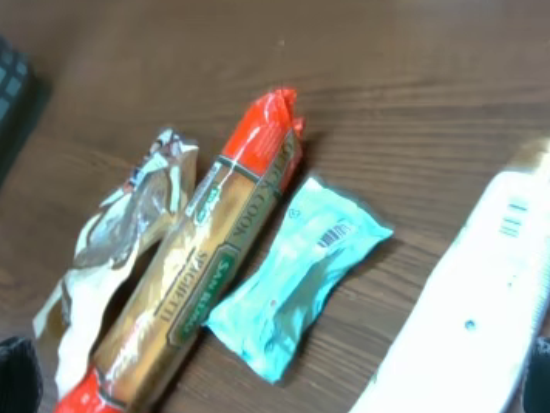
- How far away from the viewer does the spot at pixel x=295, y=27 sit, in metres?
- 0.480 m.
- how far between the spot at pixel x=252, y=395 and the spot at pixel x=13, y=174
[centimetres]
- 47.0 cm.
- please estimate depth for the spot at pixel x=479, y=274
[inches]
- 10.5 in.
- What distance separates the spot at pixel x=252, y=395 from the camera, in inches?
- 13.7 in.
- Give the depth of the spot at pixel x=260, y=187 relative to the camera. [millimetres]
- 366 mm.
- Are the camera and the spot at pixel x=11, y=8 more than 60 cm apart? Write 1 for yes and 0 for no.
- 1
